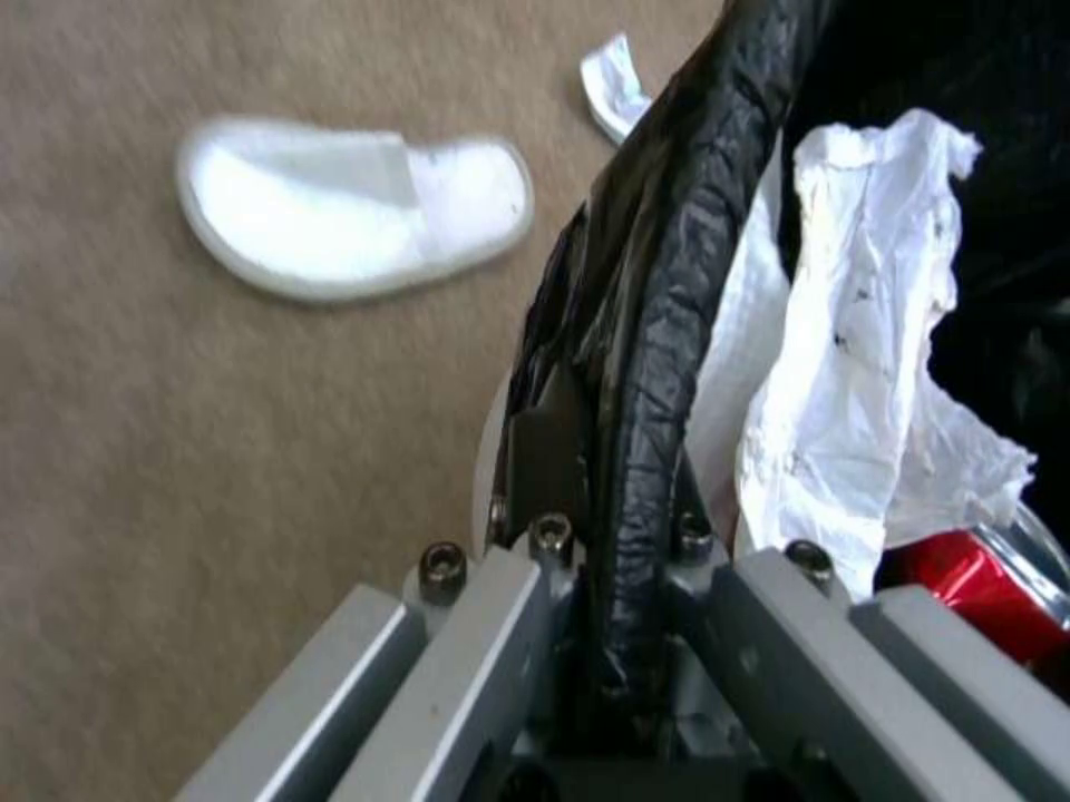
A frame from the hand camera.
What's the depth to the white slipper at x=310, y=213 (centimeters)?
36.0 cm
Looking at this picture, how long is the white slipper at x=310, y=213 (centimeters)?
25.4 cm
